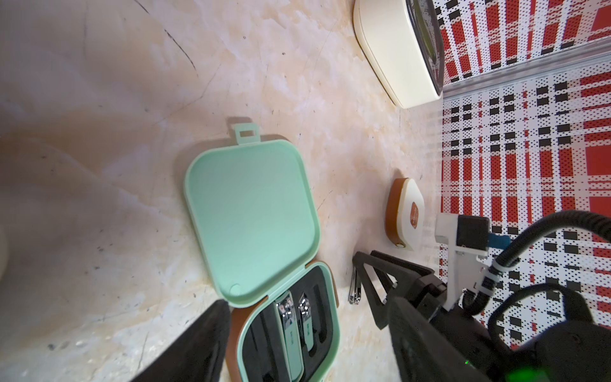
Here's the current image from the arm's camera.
<question>How far do I need to slide sideways to line up with the mint green case at pixel 247,186?
[1] 4.6 cm to the right
[2] 4.6 cm to the left</question>
<answer>2</answer>
<question>In the camera on the hand, the mint green case at pixel 247,186 is how much up or down from the gripper center line (cm)?</question>
<answer>1.5 cm up</answer>
<question>How far does the hand need to go straight ahead to be even with the mint green case at pixel 247,186?
[1] 90.8 cm
[2] 18.9 cm
[3] 41.4 cm
[4] 8.6 cm</question>
<answer>4</answer>
